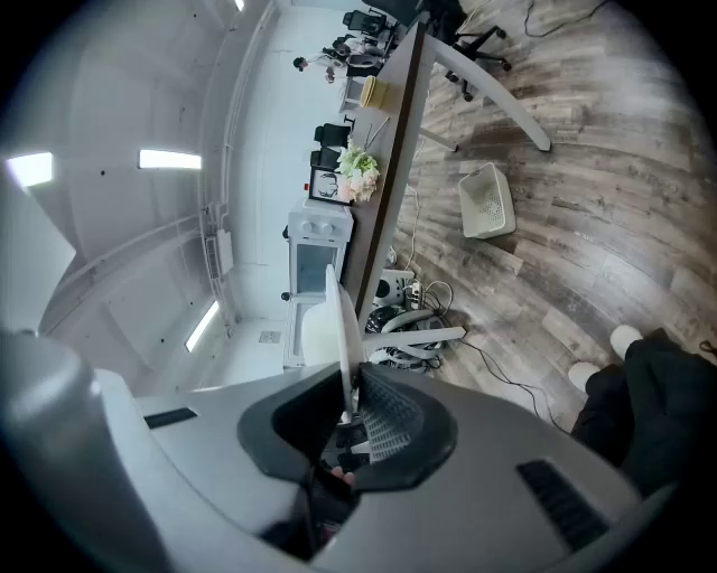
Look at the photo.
Say the depth of point 439,177. Answer in cm. Leave out the unit. 120
Say the depth of point 468,271. Answer in cm. Leave out the unit. 97
Say the depth of point 232,264. Answer in cm. Leave out the unit. 357
Say the depth of point 347,208. Answer in cm. Leave out the unit. 72
Say the depth of point 219,209. Answer in cm. Leave out the unit. 265
Say the depth of point 331,131. Answer in cm. Leave out the unit. 240
How far away from the viewer does point 238,204 sit (cm)? Leave out the unit. 301
how far between point 347,208 and point 331,131
Answer in cm. Leave out the unit. 297
